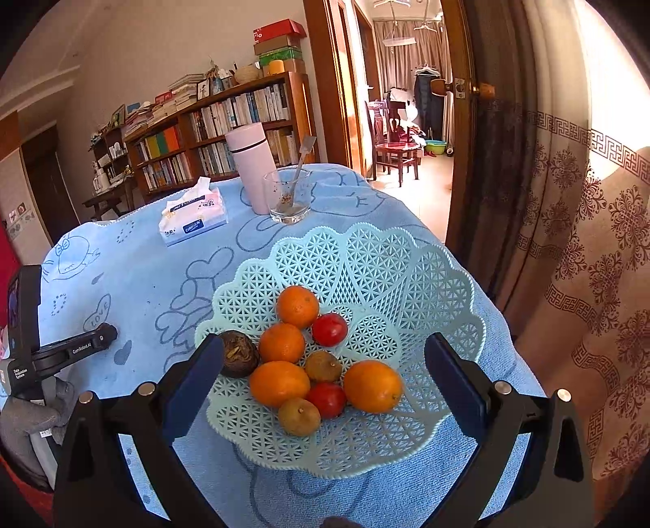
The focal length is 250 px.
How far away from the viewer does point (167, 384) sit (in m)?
0.066

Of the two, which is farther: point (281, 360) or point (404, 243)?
point (404, 243)

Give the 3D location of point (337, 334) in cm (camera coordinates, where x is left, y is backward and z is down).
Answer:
(-1.2, -19.5, 5.4)

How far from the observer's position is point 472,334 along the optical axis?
0.136m

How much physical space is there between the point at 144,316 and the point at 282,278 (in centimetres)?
20.4

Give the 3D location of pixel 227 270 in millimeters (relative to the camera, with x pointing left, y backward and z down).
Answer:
(126, -315, 6)

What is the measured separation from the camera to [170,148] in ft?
4.874

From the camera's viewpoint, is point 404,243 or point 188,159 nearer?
point 404,243

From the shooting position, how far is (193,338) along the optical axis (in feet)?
0.767

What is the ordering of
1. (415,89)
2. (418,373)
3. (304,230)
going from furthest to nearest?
(415,89)
(304,230)
(418,373)

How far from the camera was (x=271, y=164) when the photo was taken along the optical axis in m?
0.388

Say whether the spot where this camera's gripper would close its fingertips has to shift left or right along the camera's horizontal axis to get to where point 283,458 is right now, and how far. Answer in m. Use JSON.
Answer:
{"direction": "left", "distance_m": 0.023}

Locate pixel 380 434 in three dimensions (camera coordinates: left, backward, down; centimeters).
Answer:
(-3.6, -12.5, 10.4)

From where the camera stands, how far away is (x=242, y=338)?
182 millimetres

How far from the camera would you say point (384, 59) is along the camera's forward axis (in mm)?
3413

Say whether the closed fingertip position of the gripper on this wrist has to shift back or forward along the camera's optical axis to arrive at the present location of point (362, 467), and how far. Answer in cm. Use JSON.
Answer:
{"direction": "back", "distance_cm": 3.7}

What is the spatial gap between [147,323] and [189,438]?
0.169 meters

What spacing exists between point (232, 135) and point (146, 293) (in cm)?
27.6

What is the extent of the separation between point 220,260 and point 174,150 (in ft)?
5.612

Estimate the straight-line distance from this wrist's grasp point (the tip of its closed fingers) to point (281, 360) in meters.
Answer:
0.070

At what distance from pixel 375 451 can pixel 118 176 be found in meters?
2.608

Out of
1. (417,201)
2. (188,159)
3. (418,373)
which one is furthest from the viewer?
(417,201)

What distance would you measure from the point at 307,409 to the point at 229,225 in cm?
35.6

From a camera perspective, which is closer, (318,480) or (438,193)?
(318,480)

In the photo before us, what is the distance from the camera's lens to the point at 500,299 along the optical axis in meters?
0.789

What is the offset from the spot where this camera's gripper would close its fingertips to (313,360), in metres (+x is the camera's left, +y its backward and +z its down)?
(0.008, -0.047, 0.033)

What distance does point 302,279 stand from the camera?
253 mm
